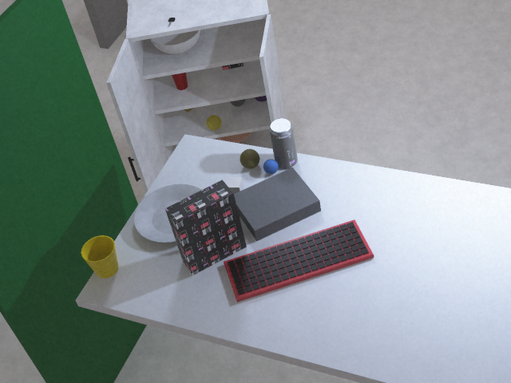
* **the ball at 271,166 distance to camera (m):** 2.18
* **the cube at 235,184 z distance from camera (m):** 2.15
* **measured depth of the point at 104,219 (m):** 2.60
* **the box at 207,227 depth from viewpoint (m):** 1.92
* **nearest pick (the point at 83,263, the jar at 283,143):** jar at 283,143
